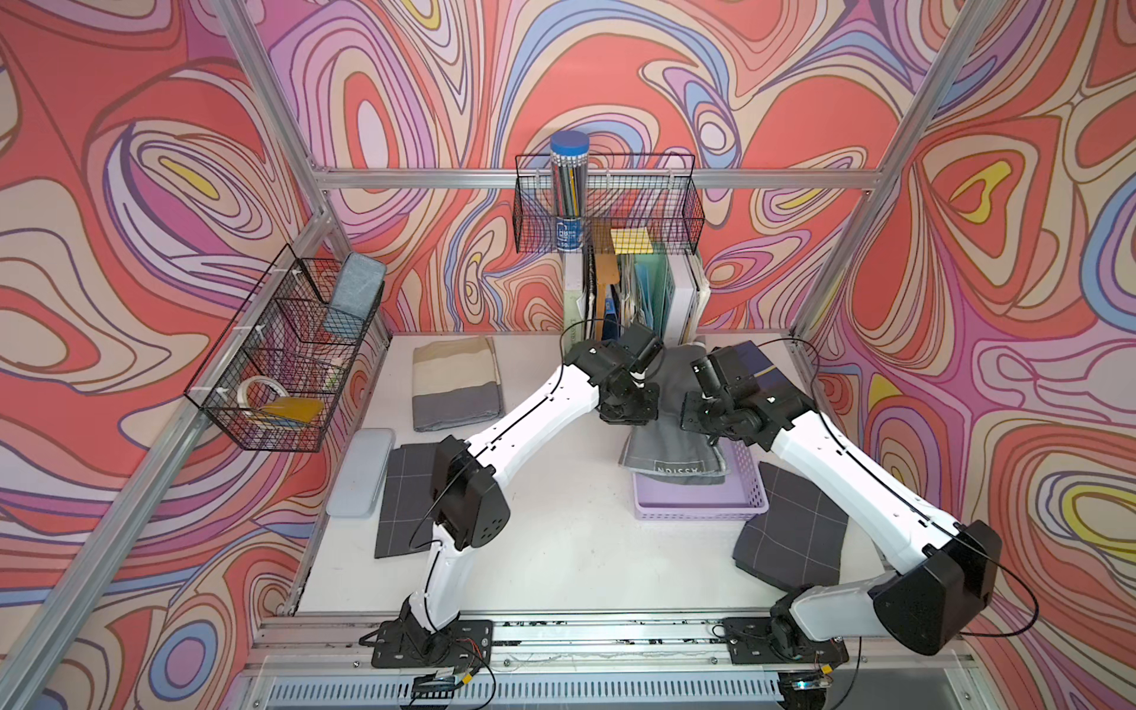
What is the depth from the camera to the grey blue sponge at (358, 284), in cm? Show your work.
Physical size ≈ 11.5 cm
Opposite edges: (349, 313), (368, 256)
Size in pixels = √((368 − 349)² + (313 − 256)²) = 60 px
Focal length ≈ 430 px
Depth = focal length × physical size / size in pixels = 430 × 11.5 / 60 = 82.4 cm
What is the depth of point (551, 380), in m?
0.57
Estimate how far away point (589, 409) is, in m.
0.59
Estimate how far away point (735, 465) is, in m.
0.96
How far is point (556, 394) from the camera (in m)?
0.56
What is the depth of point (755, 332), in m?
1.26
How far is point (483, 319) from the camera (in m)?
1.23
